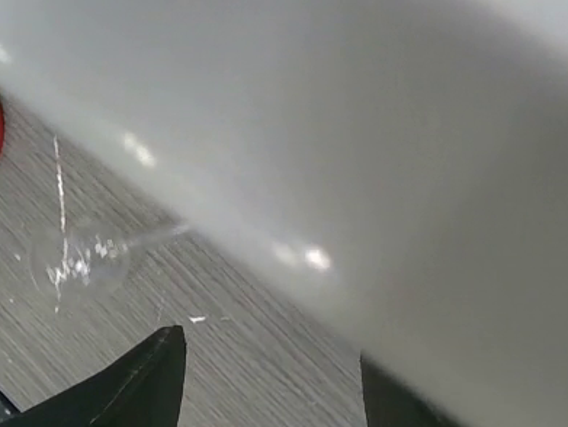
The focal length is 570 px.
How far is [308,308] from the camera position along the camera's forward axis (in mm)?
224

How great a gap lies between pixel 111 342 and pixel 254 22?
0.15 m

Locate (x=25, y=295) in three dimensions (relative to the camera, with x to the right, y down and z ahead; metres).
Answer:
(-0.122, 0.039, 0.266)

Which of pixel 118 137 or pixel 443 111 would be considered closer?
pixel 443 111

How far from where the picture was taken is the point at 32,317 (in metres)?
0.27

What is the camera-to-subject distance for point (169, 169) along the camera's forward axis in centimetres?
22.9

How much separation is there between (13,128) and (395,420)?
21.7 cm

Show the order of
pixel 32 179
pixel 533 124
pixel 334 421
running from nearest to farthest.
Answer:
1. pixel 533 124
2. pixel 334 421
3. pixel 32 179

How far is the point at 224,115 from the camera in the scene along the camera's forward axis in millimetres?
199

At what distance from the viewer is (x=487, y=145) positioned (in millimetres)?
178

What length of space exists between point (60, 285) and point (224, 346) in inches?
3.28

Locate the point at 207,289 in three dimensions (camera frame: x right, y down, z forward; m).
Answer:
(-0.032, 0.032, 0.236)

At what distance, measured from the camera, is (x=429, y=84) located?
180 mm

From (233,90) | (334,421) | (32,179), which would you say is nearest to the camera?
(233,90)

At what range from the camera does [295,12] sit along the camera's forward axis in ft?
0.60

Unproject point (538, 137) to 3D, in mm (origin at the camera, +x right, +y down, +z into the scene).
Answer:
(77, -23, 175)

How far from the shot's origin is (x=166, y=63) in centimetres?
20.0

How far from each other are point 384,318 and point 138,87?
0.12 metres

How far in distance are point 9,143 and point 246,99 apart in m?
0.12

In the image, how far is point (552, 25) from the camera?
6.83 inches

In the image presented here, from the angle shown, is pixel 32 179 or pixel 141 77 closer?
pixel 141 77

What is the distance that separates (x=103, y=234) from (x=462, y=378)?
0.516 ft

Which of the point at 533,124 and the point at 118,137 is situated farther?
the point at 118,137
